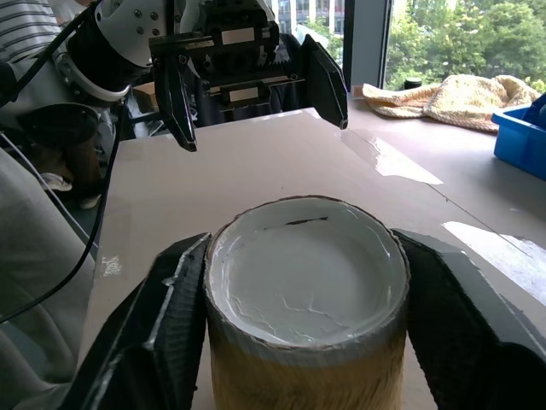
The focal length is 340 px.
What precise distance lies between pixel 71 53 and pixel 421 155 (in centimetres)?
42.1

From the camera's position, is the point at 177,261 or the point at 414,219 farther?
the point at 414,219

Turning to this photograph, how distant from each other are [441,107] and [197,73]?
0.487 metres

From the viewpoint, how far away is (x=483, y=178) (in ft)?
1.312

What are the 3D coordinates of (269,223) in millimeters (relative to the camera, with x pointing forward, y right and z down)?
(99, 0, 5)

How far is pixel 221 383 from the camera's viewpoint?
8.4 cm

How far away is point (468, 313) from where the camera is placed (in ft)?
0.203

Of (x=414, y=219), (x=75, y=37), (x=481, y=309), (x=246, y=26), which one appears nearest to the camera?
(x=481, y=309)

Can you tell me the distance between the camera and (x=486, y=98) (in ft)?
1.820

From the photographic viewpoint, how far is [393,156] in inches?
18.39

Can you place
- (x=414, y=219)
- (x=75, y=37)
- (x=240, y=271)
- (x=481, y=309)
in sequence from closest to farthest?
1. (x=481, y=309)
2. (x=240, y=271)
3. (x=75, y=37)
4. (x=414, y=219)

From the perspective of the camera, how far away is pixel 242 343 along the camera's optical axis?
73mm

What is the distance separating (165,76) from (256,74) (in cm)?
6.1

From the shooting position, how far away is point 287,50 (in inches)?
9.08

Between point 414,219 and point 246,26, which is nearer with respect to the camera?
point 246,26

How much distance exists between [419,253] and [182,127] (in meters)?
0.134

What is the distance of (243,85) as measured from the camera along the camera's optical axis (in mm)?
218

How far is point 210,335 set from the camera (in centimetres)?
8.5

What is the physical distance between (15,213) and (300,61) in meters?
0.603

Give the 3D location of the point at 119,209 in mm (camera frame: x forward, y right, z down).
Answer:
(369, -162, 5)

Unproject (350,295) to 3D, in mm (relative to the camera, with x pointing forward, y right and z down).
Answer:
(80, 20, 22)

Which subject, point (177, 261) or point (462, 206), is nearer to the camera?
point (177, 261)

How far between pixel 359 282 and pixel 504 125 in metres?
0.433
